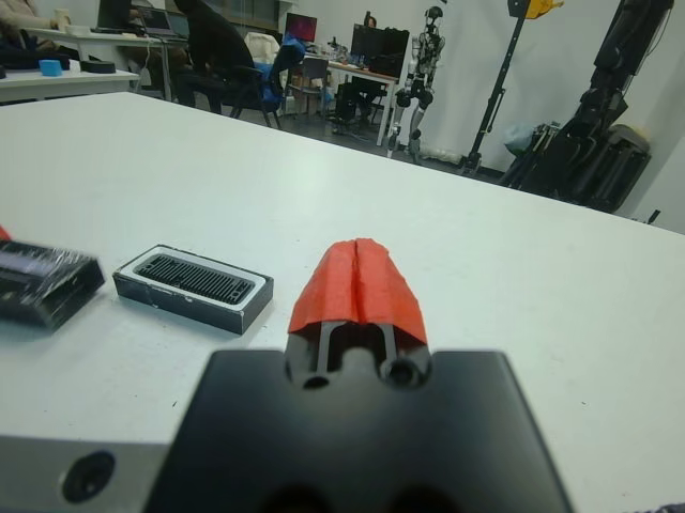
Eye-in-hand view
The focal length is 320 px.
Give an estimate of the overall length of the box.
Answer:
4.3 inches
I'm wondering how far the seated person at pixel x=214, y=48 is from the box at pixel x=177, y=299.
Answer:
103.7 inches
